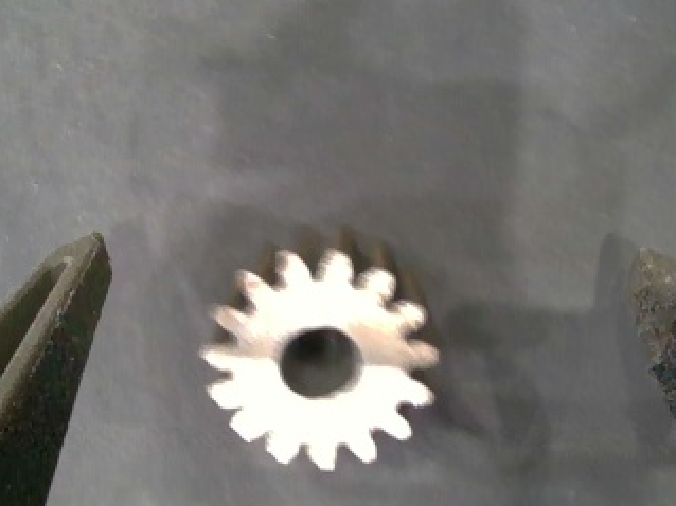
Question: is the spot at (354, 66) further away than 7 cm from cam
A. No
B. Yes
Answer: B. Yes

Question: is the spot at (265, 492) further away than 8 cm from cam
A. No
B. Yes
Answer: B. Yes

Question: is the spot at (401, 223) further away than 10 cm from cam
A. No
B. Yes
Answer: B. Yes

